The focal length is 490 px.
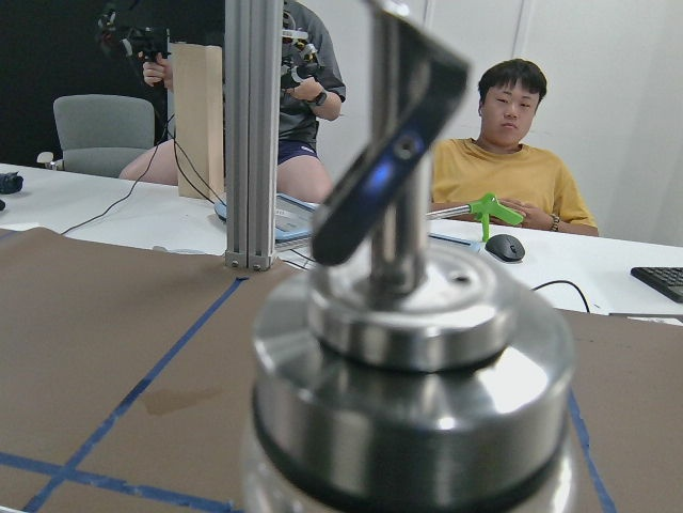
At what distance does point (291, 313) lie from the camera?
0.150m

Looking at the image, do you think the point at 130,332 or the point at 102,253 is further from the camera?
the point at 102,253

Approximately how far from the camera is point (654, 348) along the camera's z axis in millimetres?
581

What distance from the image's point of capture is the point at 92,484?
1.149 feet

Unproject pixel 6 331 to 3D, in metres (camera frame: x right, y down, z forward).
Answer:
(-0.356, 0.082, 0.522)

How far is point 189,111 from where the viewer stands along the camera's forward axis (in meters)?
1.299

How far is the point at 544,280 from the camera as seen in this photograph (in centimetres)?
99.8

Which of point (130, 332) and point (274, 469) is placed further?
point (130, 332)

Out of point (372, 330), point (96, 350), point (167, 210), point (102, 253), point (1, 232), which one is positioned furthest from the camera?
point (167, 210)

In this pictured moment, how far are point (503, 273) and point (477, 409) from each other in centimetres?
4.6

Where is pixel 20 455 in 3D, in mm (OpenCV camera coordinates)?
(-243, 151, 370)

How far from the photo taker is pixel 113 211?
1.225 meters

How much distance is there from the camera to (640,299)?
0.942m

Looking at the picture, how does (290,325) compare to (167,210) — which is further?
(167,210)

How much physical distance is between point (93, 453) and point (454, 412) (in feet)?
1.165

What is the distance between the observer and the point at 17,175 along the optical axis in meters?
1.311

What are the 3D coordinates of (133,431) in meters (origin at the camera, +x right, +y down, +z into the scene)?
(-0.170, 0.144, 0.402)

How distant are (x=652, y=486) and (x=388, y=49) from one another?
0.420m

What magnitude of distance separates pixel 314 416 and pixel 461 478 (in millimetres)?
39

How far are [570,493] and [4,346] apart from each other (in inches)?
21.06

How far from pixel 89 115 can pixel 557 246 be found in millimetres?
2229

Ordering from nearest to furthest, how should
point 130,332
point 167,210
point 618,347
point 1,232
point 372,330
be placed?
1. point 372,330
2. point 130,332
3. point 618,347
4. point 1,232
5. point 167,210

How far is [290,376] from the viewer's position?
12.9 centimetres
